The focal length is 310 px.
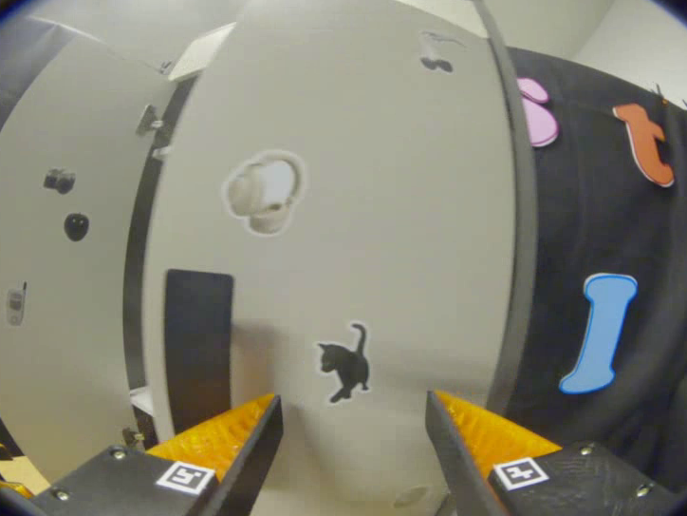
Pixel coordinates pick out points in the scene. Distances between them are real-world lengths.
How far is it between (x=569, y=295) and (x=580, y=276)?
0.049 m

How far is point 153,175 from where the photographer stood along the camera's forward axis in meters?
0.397

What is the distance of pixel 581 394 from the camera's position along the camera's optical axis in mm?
458

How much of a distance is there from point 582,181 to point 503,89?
1.385ft

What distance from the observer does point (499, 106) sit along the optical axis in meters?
0.213

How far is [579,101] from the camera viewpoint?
1.522 feet

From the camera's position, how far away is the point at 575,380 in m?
0.464

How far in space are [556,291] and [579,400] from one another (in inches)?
12.34

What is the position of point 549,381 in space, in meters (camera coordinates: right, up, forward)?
(0.434, -0.289, 0.481)

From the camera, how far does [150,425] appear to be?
37.9cm

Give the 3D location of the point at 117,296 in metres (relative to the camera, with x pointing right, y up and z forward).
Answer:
(-0.329, -0.057, 0.349)

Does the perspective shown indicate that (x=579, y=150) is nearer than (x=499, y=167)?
No

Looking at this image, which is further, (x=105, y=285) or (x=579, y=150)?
(x=579, y=150)

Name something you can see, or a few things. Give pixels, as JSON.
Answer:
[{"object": "black cat sticker", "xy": [346, 362]}, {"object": "pale sticker", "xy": [264, 191]}]

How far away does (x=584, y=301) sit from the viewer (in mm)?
463

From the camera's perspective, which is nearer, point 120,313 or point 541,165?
point 120,313

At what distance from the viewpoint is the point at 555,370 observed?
1.570ft

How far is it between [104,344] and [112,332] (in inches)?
0.99
